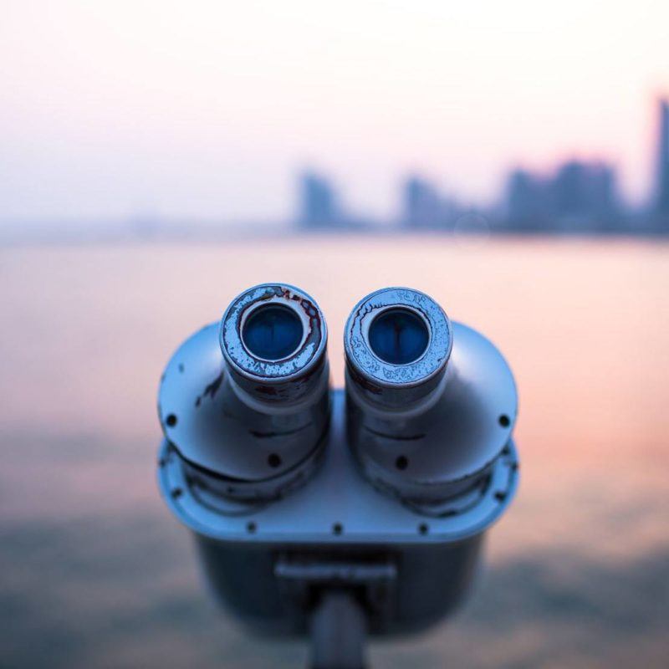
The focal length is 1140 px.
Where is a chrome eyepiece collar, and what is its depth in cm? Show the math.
Pixel: (397, 344)
Edge pixels: (388, 403), (405, 288)
Size in pixels = sqrt((405 - 388)**2 + (403 - 288)**2) = 116 px
Actual size ~ 6.1 cm
Distance = focal length * actual size / size in pixels = 1140 * 6.1 / 116 = 59.9 cm
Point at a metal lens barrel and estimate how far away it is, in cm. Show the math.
Pixel: (424, 400)
Edge pixels: (387, 289), (459, 507)
Size in pixels = sqrt((459 - 387)**2 + (507 - 289)**2) = 230 px
Actual size ~ 13.3 cm
Distance = focal length * actual size / size in pixels = 1140 * 13.3 / 230 = 65.9 cm
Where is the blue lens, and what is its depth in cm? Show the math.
Pixel: (398, 336)
Edge pixels: (369, 333), (428, 339)
Size in pixels = sqrt((428 - 369)**2 + (339 - 333)**2) = 59 px
Actual size ~ 3.2 cm
Distance = focal length * actual size / size in pixels = 1140 * 3.2 / 59 = 61.8 cm
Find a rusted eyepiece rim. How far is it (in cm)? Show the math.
Pixel: (296, 356)
Edge pixels: (219, 336), (326, 328)
Size in pixels = sqrt((326 - 219)**2 + (336 - 328)**2) = 107 px
Actual size ~ 5.6 cm
Distance = focal length * actual size / size in pixels = 1140 * 5.6 / 107 = 59.7 cm
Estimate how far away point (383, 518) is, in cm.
68.1
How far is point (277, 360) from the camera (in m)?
0.592
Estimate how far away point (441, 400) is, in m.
0.659
